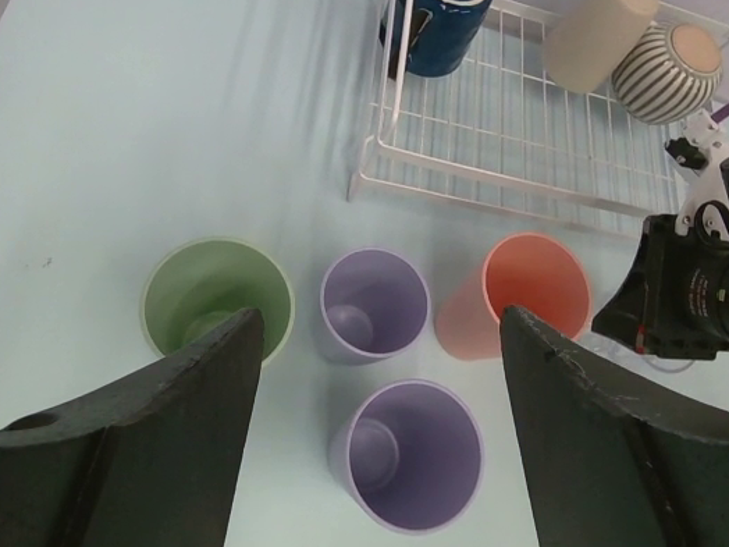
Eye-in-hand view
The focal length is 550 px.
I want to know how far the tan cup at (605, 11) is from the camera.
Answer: 0.485 m
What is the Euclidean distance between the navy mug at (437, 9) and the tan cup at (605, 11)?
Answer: 0.168 m
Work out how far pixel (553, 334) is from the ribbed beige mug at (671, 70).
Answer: 0.519 m
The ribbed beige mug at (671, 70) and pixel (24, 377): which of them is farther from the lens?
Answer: the ribbed beige mug at (671, 70)
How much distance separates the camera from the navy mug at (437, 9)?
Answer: 0.447 m
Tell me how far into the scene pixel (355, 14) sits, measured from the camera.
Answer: 0.581 m
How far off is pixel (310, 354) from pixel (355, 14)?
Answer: 0.373 m
